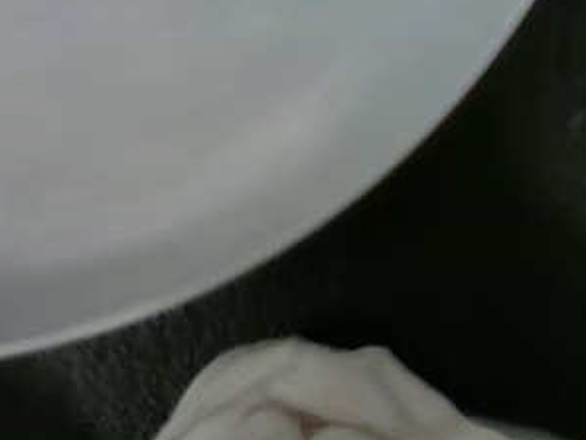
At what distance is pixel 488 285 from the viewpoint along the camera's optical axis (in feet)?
0.331

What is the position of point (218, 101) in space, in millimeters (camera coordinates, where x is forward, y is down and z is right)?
(98, -17, -10)

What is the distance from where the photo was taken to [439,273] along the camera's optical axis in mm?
101

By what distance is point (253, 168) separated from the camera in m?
0.092

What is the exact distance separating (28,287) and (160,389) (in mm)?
26

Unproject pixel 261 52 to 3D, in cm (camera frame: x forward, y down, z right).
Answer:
(9.7, -2.4, -0.4)

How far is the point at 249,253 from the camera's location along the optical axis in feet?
0.271

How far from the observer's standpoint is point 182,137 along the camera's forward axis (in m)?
0.098

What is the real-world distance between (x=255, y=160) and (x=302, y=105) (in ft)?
0.034

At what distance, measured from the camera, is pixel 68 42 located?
0.098 meters

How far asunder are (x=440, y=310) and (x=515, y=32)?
1.79 inches

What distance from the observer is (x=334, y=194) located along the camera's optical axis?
83mm

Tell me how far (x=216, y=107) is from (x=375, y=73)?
2.4 cm

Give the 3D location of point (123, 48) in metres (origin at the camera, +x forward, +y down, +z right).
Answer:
(0.098, -0.024, -0.023)

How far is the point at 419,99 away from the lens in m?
0.083

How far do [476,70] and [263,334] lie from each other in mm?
52

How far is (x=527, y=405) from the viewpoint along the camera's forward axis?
0.102m

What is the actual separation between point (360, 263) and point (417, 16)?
0.038 m
